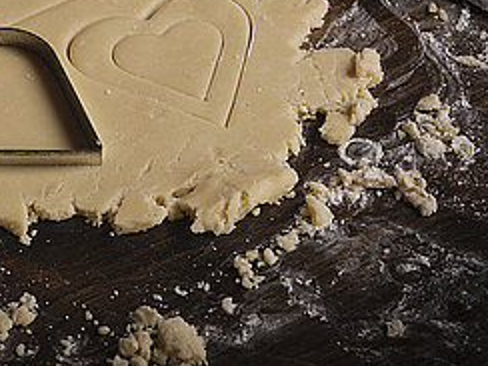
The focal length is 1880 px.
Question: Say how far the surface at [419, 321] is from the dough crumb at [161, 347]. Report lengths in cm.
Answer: 10.7

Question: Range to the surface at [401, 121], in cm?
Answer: 85.1

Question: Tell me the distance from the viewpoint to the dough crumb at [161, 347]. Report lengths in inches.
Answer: 30.3

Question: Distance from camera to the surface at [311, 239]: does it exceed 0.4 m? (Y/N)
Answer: Y

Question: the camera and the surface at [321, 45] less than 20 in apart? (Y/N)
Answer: N

